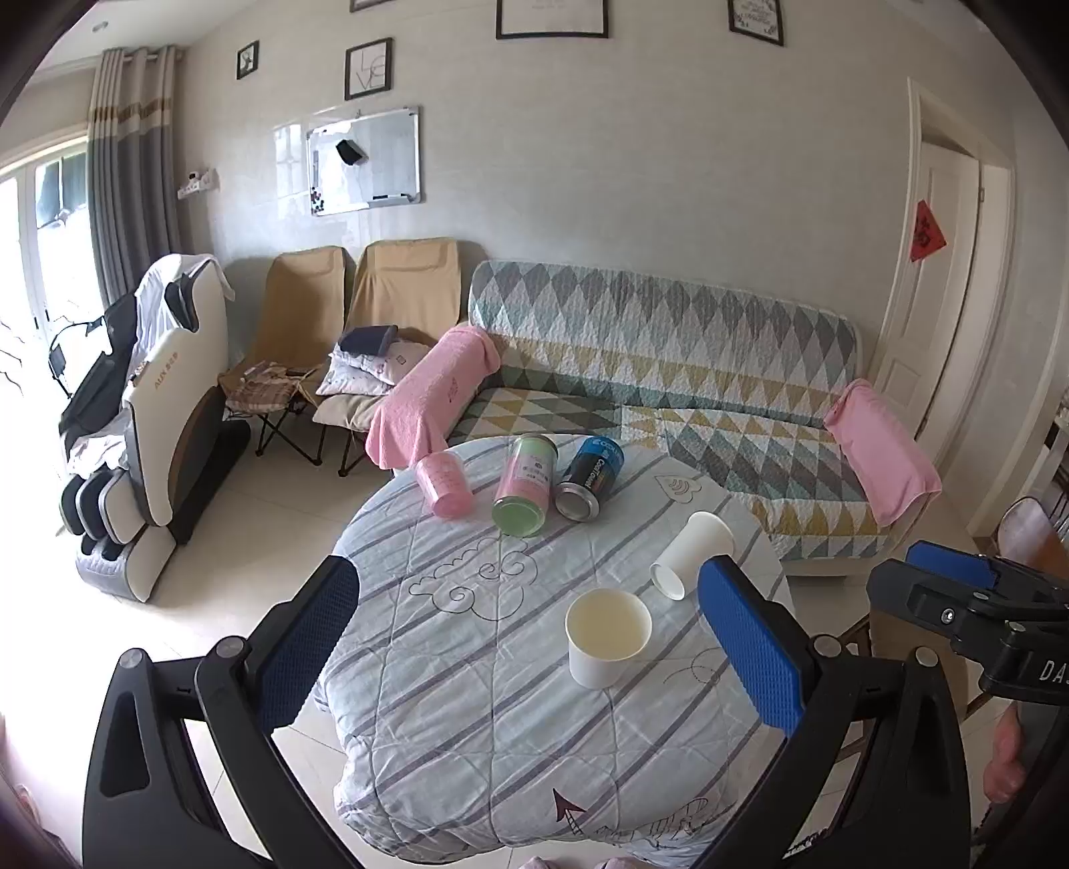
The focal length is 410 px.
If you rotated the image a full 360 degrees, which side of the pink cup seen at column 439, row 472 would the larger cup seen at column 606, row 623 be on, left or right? Right
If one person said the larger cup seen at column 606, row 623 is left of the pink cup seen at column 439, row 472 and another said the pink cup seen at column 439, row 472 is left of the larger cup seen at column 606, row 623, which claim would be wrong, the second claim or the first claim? The first claim
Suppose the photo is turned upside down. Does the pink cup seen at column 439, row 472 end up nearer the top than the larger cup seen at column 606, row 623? No
